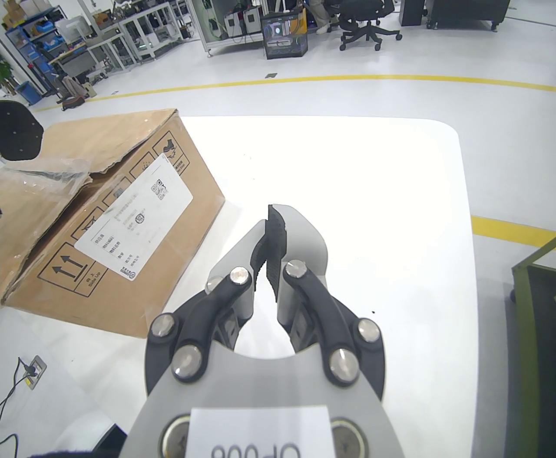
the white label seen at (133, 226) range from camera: 21.8 centimetres
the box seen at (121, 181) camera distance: 20.0 centimetres
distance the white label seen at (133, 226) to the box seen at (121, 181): 4.8 centimetres
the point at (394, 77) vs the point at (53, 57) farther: the point at (53, 57)
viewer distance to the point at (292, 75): 212.7 centimetres
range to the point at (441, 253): 23.6 centimetres
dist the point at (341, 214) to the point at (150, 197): 24.7 centimetres
